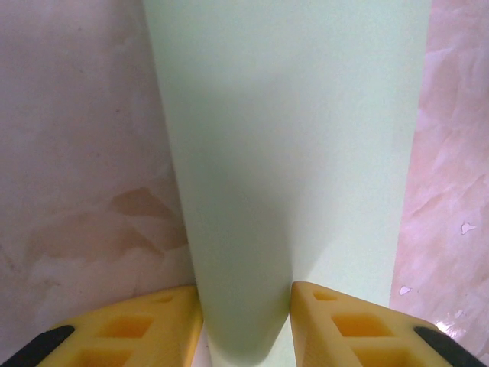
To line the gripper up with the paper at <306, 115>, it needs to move 1.8 cm right.
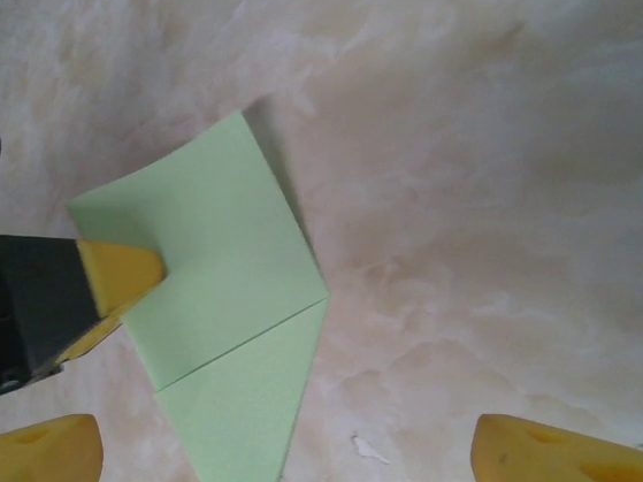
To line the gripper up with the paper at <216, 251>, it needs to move 3.3 cm left.
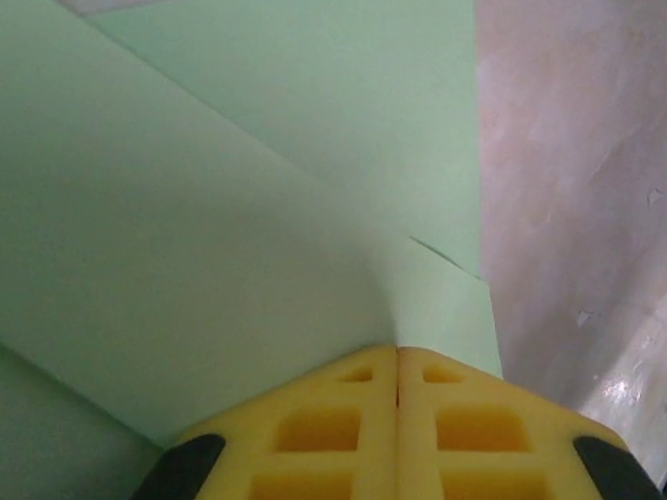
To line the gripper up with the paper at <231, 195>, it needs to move 1.9 cm left.
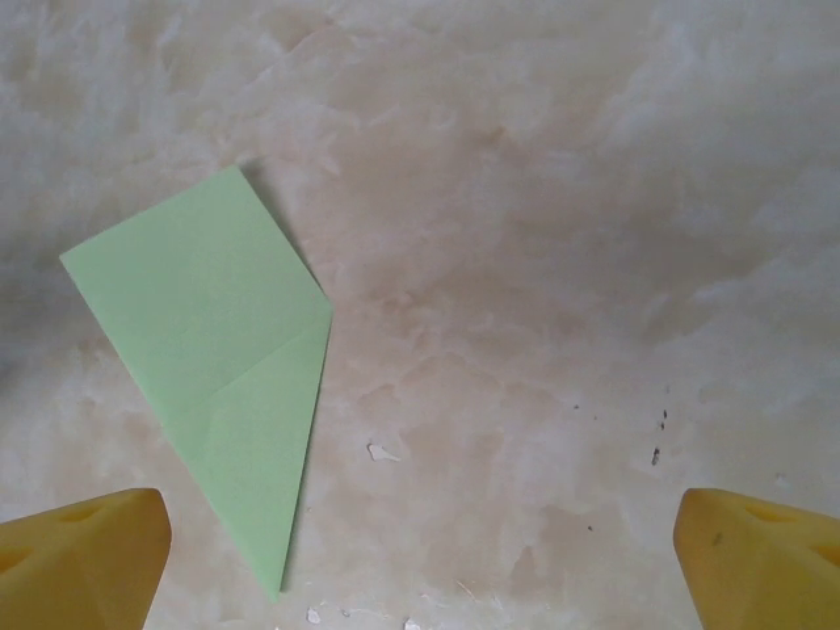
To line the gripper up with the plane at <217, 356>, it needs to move 10.7 cm left.
